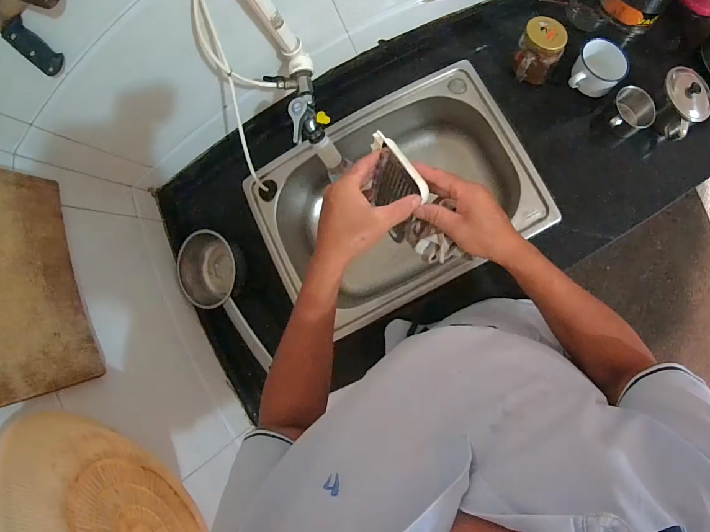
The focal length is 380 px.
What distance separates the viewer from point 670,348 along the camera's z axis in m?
1.07

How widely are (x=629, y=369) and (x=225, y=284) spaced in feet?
2.28

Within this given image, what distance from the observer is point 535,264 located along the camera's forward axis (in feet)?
1.24

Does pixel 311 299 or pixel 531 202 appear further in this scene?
pixel 531 202

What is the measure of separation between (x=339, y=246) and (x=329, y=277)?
35mm

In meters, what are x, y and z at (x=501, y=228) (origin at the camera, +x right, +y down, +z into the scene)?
(0.160, -0.041, 0.393)

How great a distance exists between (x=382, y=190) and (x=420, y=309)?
11.96 inches

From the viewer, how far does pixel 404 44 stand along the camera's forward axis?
61.9cm

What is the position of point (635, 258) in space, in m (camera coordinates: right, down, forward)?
(0.995, -0.010, 1.094)

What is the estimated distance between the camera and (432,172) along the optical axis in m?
0.43

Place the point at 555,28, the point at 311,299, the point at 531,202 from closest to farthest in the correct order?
1. the point at 311,299
2. the point at 555,28
3. the point at 531,202

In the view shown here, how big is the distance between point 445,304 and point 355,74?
1.556 ft

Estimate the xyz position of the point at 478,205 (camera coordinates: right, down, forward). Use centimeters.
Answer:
(13.3, -6.6, 39.3)

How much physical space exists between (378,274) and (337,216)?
1.439 ft

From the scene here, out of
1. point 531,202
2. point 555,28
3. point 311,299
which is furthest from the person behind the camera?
point 531,202

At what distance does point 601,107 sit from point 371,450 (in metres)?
0.72

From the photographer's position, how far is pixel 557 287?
1.206 feet

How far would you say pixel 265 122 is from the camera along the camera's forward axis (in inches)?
27.75

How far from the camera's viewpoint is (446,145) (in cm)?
76.0

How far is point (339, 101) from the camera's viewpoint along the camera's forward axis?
698 millimetres

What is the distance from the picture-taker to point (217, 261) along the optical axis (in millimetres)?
743
